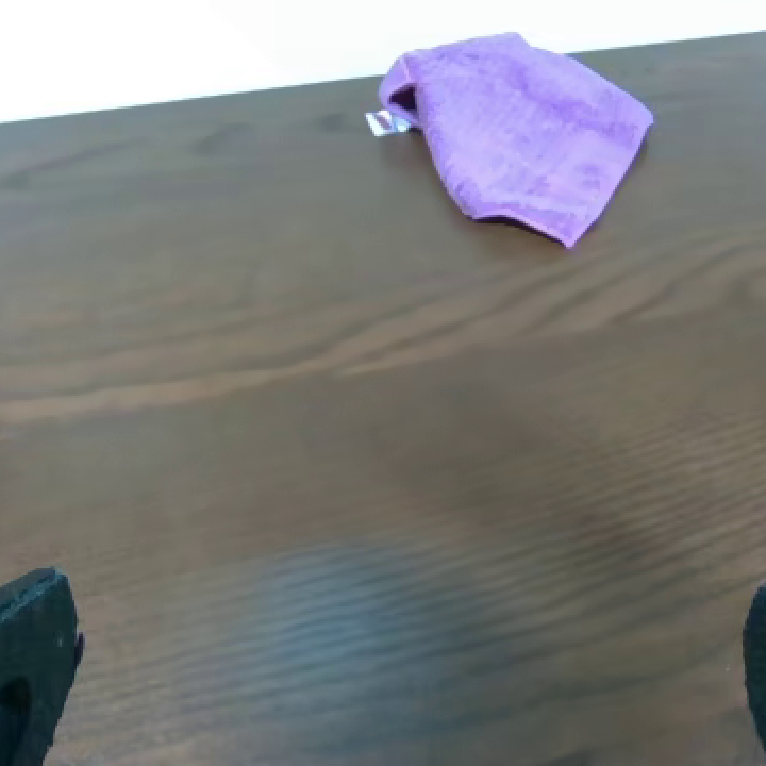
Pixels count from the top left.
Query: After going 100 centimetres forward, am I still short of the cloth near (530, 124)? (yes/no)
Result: No.
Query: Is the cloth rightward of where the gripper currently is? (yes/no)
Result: Yes.
